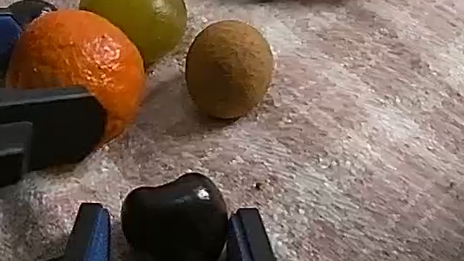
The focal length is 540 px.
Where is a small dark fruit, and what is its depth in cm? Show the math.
Pixel: (174, 228)
Edge pixels: (129, 244), (228, 216)
Size in the image = √((228 - 129)² + (244 - 216)²) = 103 px
Physical size ≈ 2.4 cm
Depth = focal length · physical size / size in the image = 540 · 2.4 / 103 = 12.6 cm
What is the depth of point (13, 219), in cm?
13.4
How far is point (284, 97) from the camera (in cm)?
15.9
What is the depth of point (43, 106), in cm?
11.0
